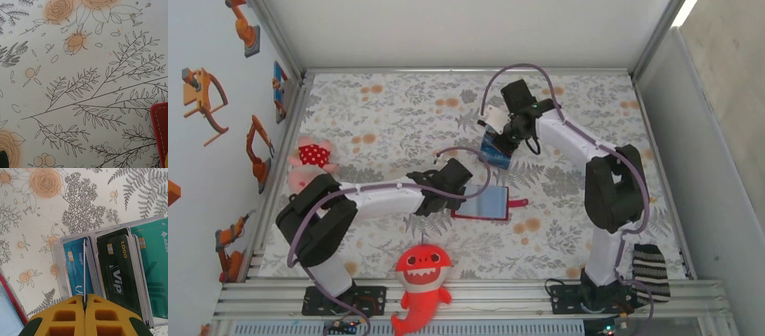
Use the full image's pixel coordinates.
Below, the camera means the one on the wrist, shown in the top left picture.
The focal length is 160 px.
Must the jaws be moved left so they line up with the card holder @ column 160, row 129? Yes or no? no
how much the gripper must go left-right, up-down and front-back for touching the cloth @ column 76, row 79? 0.8 cm to the left / 2.6 cm up / 6.0 cm forward
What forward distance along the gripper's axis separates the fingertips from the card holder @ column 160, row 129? 2.1 cm
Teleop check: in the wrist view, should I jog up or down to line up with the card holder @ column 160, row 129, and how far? 0.4 cm up
